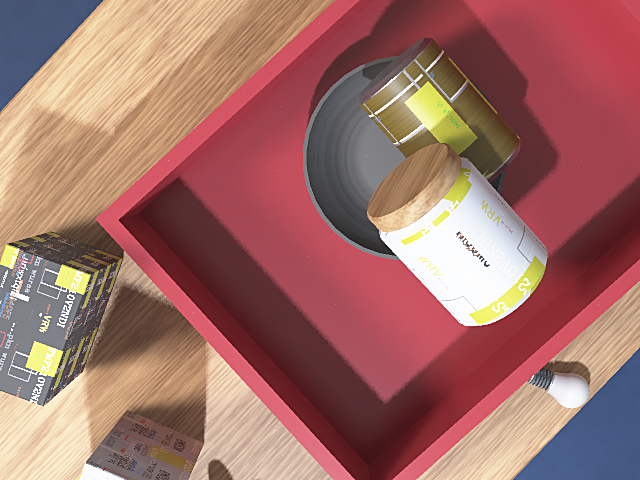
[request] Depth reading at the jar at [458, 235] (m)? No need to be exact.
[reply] 1.1
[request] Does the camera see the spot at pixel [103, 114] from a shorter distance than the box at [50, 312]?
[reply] No.
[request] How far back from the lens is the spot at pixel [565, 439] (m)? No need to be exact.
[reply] 2.0
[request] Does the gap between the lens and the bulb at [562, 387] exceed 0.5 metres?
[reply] Yes.
